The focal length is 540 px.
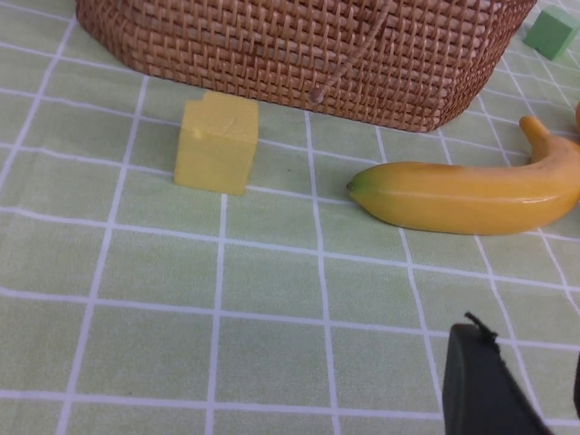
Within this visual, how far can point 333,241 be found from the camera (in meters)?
0.274

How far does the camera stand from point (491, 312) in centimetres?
27.5

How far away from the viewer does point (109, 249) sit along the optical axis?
0.228m

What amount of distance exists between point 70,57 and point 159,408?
0.206 meters

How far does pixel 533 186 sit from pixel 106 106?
228 mm

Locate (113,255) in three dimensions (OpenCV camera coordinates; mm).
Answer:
(-71, 16, 227)

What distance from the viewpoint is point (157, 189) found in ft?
0.853

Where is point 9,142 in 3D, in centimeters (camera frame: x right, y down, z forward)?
(-12.3, -3.3, 25.1)

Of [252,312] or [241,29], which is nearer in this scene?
[252,312]

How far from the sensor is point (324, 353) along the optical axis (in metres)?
0.225

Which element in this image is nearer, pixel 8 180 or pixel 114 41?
pixel 8 180

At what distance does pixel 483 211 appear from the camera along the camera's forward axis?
0.920 feet

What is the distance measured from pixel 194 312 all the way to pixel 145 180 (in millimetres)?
75

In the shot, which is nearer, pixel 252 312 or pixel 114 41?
pixel 252 312

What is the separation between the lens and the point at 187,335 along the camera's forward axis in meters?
0.212

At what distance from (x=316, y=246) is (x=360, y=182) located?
0.041 m

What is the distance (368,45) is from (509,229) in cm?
12.9

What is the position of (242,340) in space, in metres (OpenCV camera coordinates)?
(-0.019, 0.049, 0.218)

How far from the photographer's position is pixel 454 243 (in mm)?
303

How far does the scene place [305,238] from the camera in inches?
10.58

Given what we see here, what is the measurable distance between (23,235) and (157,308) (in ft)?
0.195
